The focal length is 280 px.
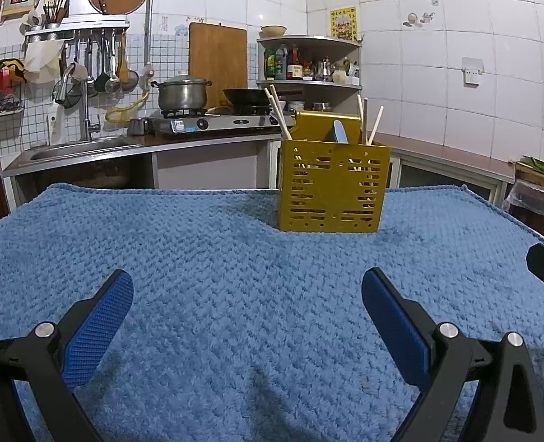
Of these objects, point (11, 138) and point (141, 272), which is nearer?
point (141, 272)

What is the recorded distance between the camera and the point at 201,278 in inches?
11.01

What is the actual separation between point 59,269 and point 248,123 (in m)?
1.186

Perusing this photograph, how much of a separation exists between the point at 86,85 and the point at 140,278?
1.287 m

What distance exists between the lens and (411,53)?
1396 mm

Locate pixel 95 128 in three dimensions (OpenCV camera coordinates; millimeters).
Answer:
(-880, -448, 1136)

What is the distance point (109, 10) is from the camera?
99.2cm

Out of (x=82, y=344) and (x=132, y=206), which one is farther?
(x=132, y=206)

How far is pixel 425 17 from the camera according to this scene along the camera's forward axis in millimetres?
1213

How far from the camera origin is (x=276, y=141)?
1380 millimetres

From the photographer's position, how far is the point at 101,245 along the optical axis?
1.022ft

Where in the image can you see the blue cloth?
[201,267]

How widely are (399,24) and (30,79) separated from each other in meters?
2.186

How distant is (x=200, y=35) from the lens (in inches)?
55.26

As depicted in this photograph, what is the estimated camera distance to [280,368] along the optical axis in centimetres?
18.8

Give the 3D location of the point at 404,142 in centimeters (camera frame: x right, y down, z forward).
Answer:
(73.6, -40.7, 136.5)

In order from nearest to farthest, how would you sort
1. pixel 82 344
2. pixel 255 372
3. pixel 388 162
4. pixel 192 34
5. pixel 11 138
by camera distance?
pixel 82 344 → pixel 255 372 → pixel 388 162 → pixel 11 138 → pixel 192 34

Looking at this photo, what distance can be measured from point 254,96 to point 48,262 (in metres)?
1.380
